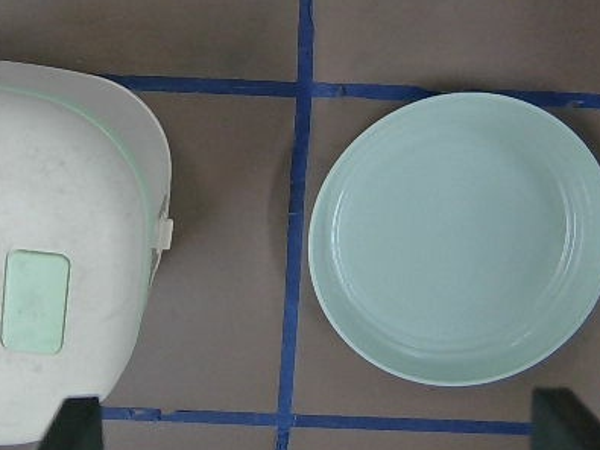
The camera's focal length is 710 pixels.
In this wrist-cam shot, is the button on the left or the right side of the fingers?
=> left
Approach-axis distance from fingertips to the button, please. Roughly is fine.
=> 137 millimetres
